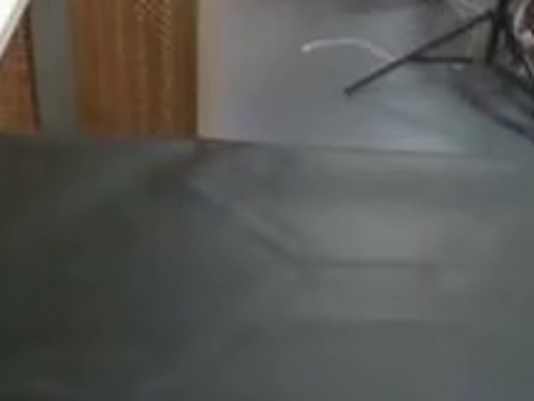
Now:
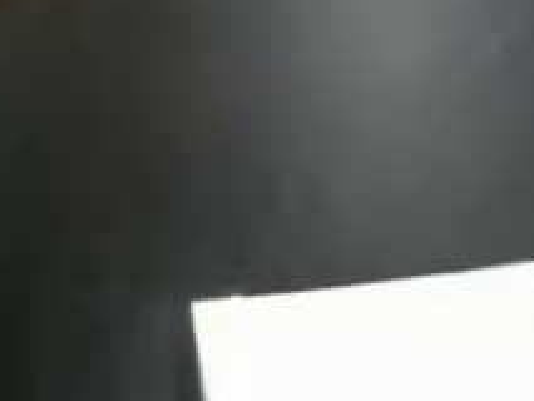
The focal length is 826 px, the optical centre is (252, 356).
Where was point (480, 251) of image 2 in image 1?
out of view
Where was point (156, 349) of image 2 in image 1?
out of view
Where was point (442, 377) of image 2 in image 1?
out of view
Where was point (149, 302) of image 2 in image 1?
out of view
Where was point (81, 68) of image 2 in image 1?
out of view
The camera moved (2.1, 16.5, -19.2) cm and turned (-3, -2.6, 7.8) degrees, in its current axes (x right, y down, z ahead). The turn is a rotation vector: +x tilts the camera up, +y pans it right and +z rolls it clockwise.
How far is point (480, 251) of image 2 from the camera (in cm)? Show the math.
In image 1: out of view, so can't triangulate
Depth ≈ 33.1 cm
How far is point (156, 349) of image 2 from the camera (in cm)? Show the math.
In image 1: out of view, so can't triangulate
Depth ≈ 30.4 cm
